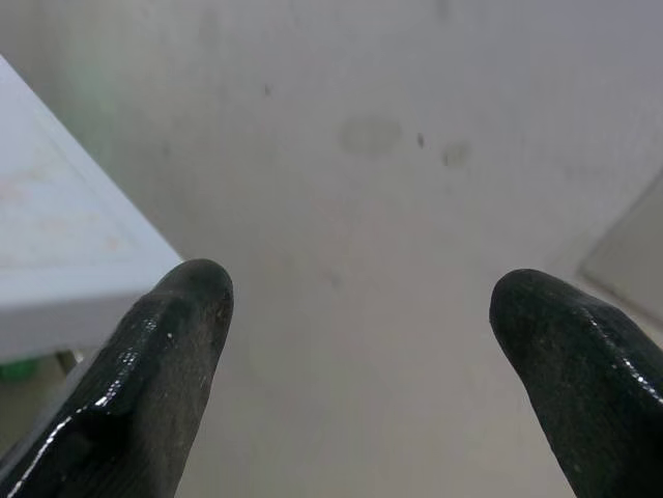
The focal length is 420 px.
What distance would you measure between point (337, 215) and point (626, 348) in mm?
424

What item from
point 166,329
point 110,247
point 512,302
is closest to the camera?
point 166,329

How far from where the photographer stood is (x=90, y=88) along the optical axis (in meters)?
0.89

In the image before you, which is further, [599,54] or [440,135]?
[440,135]

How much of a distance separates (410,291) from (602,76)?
244 mm

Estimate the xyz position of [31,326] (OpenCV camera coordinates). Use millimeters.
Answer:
(-181, 44, 245)

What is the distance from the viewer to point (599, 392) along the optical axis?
66 millimetres

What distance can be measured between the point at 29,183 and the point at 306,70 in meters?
0.30

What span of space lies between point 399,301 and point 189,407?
1.244 ft

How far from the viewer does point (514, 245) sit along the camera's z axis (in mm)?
369

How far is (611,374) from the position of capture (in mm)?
64

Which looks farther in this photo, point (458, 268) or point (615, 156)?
point (458, 268)

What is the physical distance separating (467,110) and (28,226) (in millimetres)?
367

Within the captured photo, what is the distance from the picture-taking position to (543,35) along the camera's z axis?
340 millimetres

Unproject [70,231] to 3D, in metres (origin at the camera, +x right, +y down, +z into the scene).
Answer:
(-0.200, -0.014, 0.312)

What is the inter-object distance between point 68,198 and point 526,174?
387mm

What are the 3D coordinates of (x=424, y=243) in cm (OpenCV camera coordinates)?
(8.5, -0.7, 42.0)

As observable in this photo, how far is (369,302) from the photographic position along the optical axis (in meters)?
0.47

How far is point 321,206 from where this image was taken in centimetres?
49.5

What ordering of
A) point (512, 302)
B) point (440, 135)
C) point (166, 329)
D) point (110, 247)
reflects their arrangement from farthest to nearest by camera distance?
point (440, 135)
point (110, 247)
point (512, 302)
point (166, 329)

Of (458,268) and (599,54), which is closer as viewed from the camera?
(599,54)

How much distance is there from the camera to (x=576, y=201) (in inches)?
13.25

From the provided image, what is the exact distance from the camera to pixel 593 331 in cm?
7.0
